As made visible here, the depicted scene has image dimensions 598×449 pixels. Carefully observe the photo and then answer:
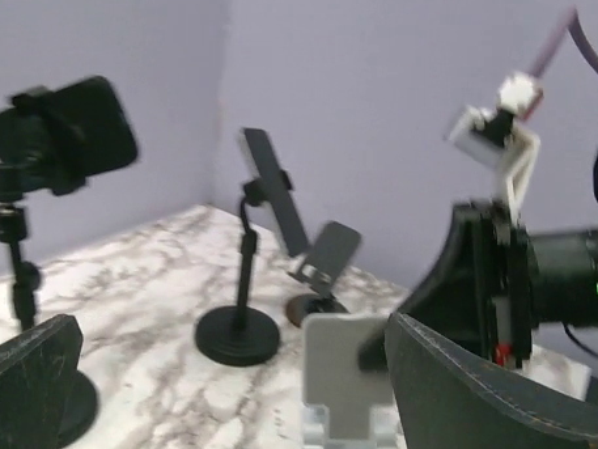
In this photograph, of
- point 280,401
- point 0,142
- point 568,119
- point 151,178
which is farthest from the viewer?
point 151,178

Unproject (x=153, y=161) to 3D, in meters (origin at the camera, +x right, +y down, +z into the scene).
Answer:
(-0.256, -0.110, 0.892)

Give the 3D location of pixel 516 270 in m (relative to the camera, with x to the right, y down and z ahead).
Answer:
(0.120, 0.026, 0.293)

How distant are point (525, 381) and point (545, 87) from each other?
0.696 meters

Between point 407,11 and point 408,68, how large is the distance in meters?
0.078

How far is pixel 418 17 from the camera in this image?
764 mm

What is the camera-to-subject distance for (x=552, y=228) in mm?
742

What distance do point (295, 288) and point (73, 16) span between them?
1.608 feet

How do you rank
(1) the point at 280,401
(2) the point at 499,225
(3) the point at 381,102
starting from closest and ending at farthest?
1. (2) the point at 499,225
2. (1) the point at 280,401
3. (3) the point at 381,102

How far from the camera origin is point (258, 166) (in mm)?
528

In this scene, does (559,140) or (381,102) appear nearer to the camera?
(559,140)

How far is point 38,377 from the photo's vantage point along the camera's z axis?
0.114 metres

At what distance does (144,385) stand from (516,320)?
1.332 feet

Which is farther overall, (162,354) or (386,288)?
(386,288)

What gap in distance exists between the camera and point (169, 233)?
0.894m

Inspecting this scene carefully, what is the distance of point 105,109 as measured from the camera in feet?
1.311

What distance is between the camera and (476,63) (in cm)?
73.9

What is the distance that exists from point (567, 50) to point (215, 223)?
0.606 meters

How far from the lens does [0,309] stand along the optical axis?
2.042 ft

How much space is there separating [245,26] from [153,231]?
0.394 m

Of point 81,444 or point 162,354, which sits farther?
point 162,354

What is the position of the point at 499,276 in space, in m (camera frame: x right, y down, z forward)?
(0.114, 0.031, 0.303)

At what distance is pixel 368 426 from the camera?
0.344 meters
